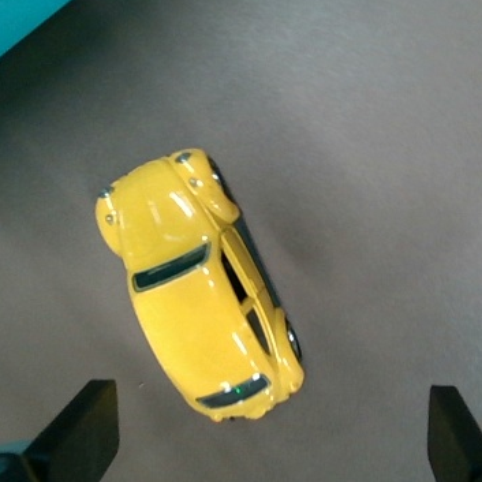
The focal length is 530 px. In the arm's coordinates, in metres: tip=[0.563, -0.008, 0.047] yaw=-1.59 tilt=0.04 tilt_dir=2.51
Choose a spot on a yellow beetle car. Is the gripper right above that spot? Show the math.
Yellow beetle car: at (219, 332)
Spot straight below the gripper: (281, 372)
Offset right in the picture ≈ -0.021 m
Offset up in the picture ≈ 0.020 m
Picture right, in the arm's axes = (cos(yaw), sin(yaw)) = (cos(-1.59), sin(-1.59)) = (-0.019, -1.000)
Picture up, in the arm's axes = (-sin(yaw), cos(yaw)) = (1.000, -0.019)
Move = offset right × picture right + offset up × picture up = -0.021 × (-0.019, -1.000) + 0.020 × (1.000, -0.019) = (0.020, 0.021) m
New position = tip + move = (0.563, -0.008) + (0.020, 0.021) = (0.583, 0.013) m
Distance to move = √(0.020² + 0.021²) = 0.029 m
Lined up (within 0.02 m)? 0.029 ≥ 0.02, so no
